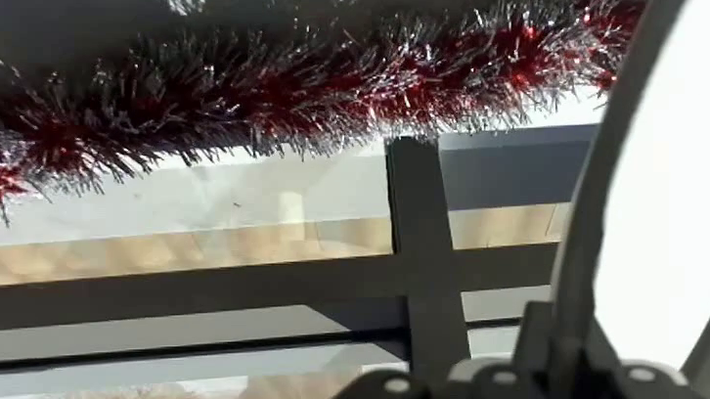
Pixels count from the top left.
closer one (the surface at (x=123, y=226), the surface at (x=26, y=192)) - The surface at (x=26, y=192).
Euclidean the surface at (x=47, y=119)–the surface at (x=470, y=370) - 43.6 centimeters.
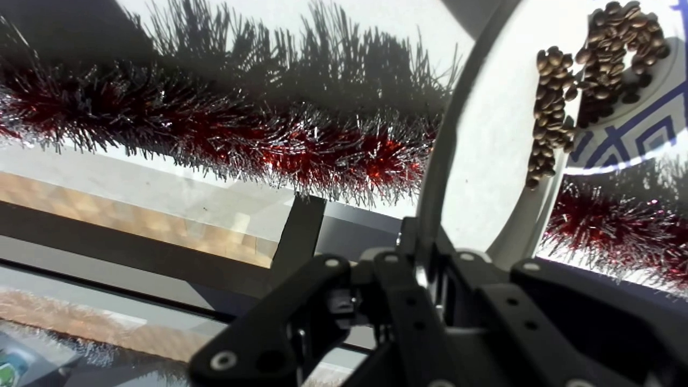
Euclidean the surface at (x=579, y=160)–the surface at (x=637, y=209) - 9.3 centimeters.
